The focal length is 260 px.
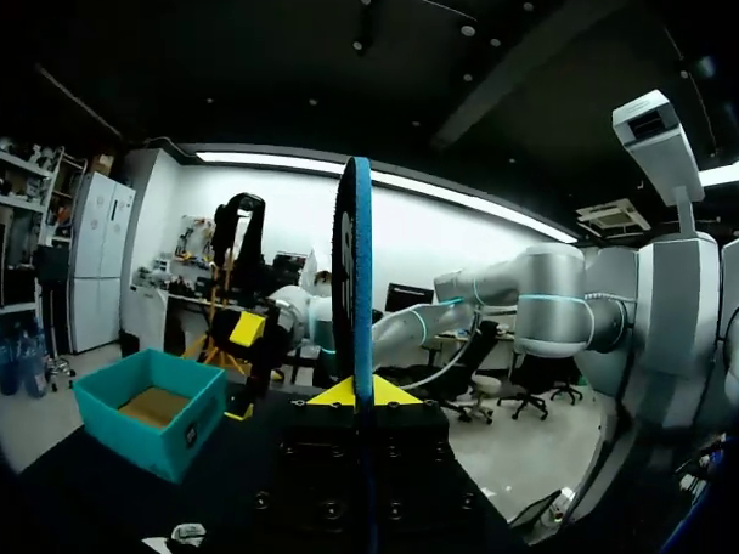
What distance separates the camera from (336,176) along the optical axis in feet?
10.471

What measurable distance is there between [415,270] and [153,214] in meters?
3.621

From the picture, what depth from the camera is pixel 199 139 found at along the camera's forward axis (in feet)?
8.302

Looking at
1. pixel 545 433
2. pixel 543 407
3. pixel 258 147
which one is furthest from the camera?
pixel 258 147

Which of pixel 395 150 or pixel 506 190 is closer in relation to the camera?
pixel 395 150

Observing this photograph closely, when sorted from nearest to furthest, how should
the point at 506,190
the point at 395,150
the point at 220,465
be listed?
1. the point at 220,465
2. the point at 395,150
3. the point at 506,190

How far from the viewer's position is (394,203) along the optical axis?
3.298m

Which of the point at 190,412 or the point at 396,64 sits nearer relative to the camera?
the point at 190,412

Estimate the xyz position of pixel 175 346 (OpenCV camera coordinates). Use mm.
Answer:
(-2487, 894, 2519)

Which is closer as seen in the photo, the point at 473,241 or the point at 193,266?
the point at 193,266

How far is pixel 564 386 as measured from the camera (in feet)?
8.774

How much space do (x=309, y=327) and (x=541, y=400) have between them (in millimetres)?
3096

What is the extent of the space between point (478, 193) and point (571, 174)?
1.650m

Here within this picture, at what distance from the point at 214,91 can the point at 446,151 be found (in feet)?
10.468

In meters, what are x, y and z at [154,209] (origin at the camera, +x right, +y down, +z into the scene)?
(-2.838, -0.899, 2.430)

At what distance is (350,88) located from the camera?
7.461 feet

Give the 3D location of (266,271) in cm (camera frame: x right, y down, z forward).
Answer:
(-108.3, -5.8, 256.2)

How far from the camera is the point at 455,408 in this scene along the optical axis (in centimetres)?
222.9

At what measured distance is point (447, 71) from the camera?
174.6 cm

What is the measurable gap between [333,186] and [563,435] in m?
3.937

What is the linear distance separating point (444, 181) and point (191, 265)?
3453 mm

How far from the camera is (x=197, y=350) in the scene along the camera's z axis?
238.3 centimetres

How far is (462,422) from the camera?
82.40 inches
